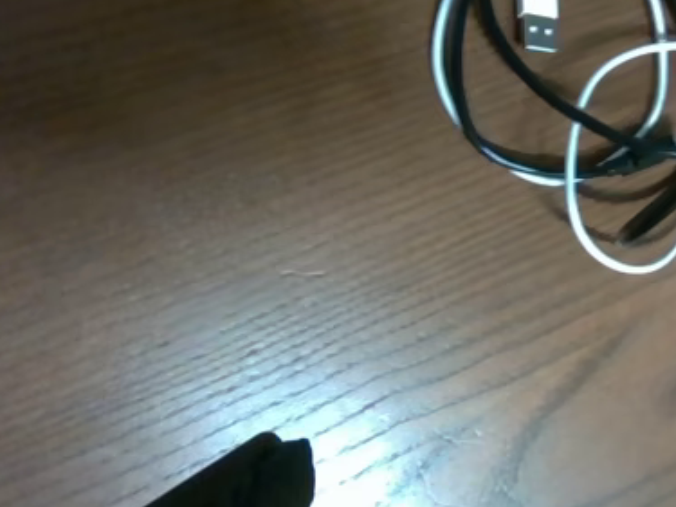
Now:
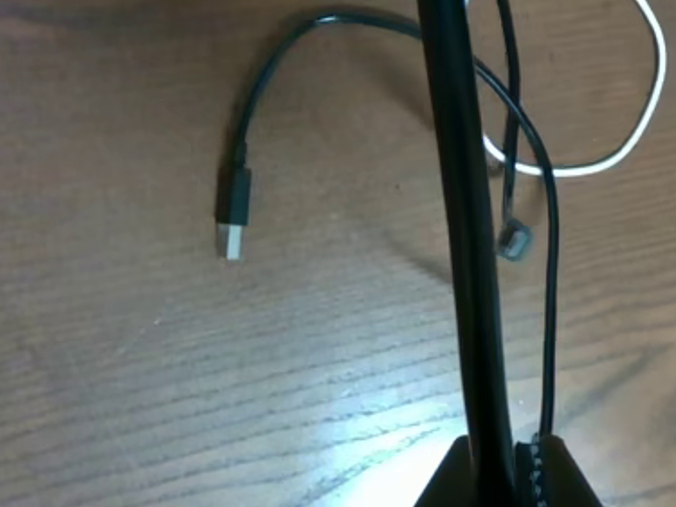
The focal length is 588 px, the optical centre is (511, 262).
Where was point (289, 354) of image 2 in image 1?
out of view
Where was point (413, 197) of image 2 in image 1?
[20, 314]
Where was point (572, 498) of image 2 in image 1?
on the gripper
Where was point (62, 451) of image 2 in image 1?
out of view
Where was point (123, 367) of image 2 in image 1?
out of view
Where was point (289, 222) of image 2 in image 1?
out of view
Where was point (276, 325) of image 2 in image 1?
out of view
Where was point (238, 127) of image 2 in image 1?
out of view
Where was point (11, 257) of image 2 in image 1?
out of view
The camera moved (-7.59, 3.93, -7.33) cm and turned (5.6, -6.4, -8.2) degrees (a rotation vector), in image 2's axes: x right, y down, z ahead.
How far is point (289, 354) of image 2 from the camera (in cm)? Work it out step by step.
Match in image 1: out of view, so can't triangulate
Depth by eye: about 23.1 cm
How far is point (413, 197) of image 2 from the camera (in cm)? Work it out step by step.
Match in image 1: (20, 314)
Lens distortion: too large to triangulate
Depth by eye: about 24.3 cm
